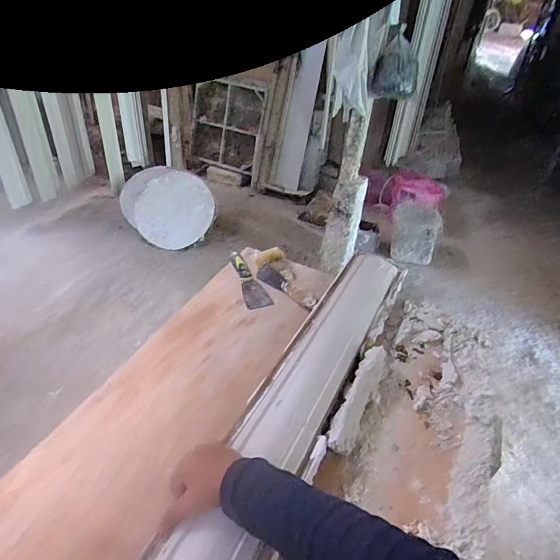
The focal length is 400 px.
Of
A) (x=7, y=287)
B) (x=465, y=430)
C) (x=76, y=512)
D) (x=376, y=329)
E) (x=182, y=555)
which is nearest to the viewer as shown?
(x=182, y=555)

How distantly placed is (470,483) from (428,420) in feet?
0.367

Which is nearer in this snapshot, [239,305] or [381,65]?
[239,305]

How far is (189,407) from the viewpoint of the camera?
0.653 metres

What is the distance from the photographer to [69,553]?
1.587 ft

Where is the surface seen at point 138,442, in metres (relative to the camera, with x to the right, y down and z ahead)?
(-0.210, 0.242, 0.601)

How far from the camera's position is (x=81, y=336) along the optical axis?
183.8 cm

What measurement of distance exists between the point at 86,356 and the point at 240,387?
1.304 m

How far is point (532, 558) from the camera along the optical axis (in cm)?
120.3

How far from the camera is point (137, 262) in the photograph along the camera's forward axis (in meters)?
2.300

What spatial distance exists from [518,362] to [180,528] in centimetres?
198.1

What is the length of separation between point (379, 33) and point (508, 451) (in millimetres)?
1702

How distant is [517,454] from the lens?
1.534m

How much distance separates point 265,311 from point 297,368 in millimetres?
198

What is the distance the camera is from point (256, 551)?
0.458 m

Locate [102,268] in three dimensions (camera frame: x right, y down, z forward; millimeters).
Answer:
(-1007, -67, 2288)

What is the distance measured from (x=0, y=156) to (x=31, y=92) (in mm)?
413

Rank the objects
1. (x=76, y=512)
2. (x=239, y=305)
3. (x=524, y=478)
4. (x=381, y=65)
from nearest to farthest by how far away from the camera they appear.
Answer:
(x=76, y=512) → (x=239, y=305) → (x=524, y=478) → (x=381, y=65)

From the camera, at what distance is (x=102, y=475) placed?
0.562m

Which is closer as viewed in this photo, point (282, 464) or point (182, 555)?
point (182, 555)

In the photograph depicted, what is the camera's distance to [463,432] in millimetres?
647

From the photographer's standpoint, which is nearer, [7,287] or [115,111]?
[7,287]

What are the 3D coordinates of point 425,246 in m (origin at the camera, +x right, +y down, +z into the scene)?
(0.905, -0.211, 2.510)
